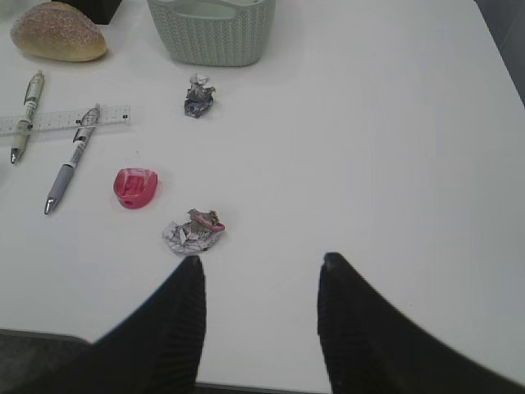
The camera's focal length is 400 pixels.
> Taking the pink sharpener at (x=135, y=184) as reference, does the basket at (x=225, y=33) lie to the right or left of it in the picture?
right
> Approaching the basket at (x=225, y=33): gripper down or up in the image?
up
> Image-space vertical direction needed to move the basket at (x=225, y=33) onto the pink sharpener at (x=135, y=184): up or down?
down
